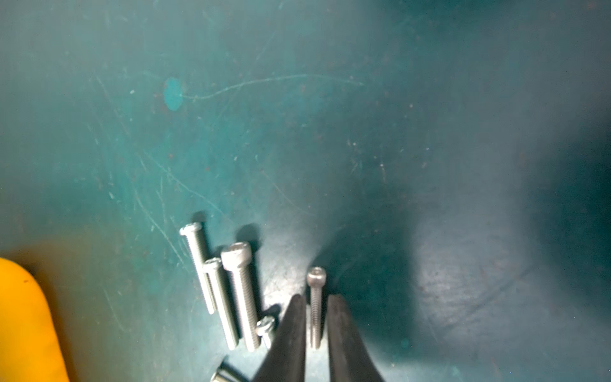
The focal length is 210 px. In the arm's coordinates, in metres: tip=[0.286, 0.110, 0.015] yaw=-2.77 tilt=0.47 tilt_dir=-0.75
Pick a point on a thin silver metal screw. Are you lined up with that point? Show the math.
Thin silver metal screw: at (213, 265)
Going straight down, the gripper lands at: (309, 309)
Offset right in the picture ≈ -0.048 m
Offset up in the picture ≈ 0.014 m
Picture right, in the arm's axes = (cos(yaw), sin(yaw)) = (cos(-2.77), sin(-2.77)) = (-0.932, -0.363)
Picture up, in the arm's axes = (-sin(yaw), cos(yaw)) = (0.363, -0.932)
Move = offset right × picture right + offset up × picture up = -0.048 × (-0.932, -0.363) + 0.014 × (0.363, -0.932) = (0.050, 0.004) m
New position = tip + move = (0.286, 0.110) + (0.050, 0.004) = (0.336, 0.114) m
Length of the move = √(0.050² + 0.004²) = 0.050 m
Lined up (within 0.02 m)? 0.050 ≥ 0.02, so no
